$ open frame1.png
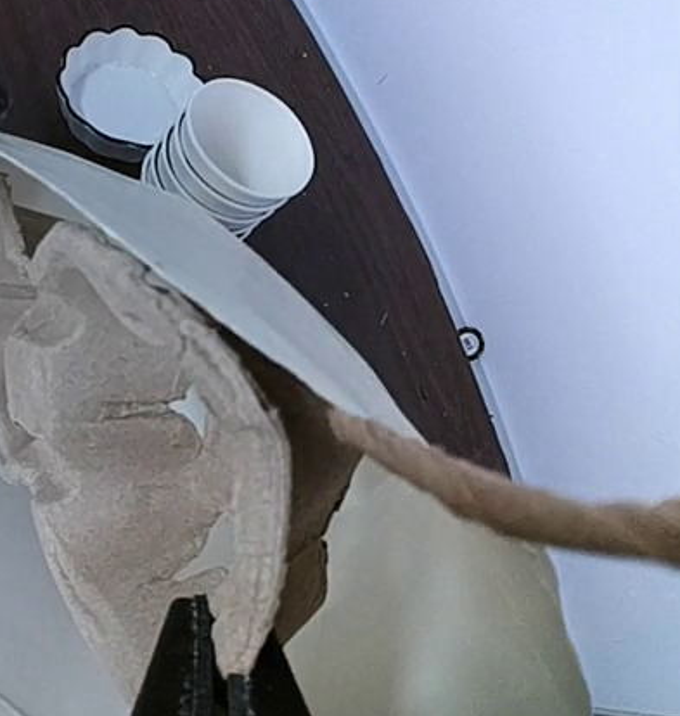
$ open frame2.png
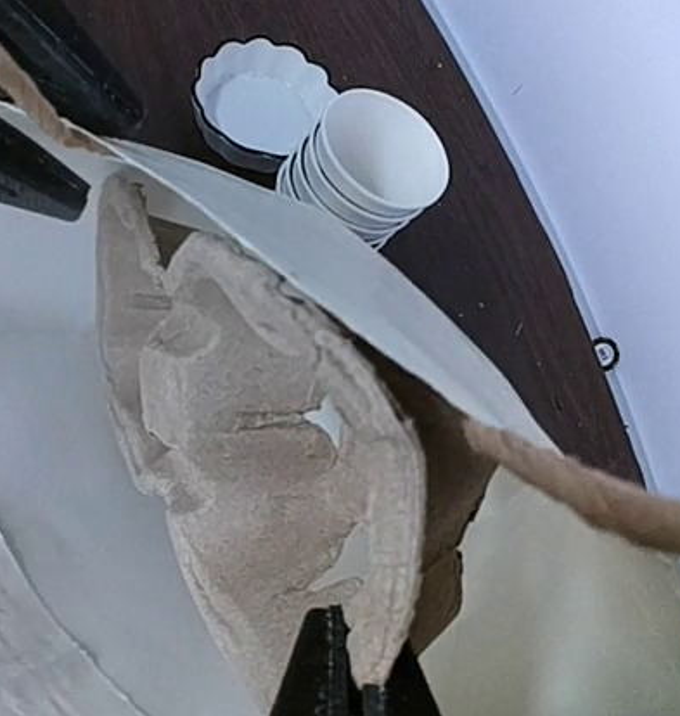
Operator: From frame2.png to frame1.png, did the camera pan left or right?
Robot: Right
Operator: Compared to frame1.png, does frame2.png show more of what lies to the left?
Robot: Yes
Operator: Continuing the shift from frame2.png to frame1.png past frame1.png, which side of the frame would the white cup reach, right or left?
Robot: Left
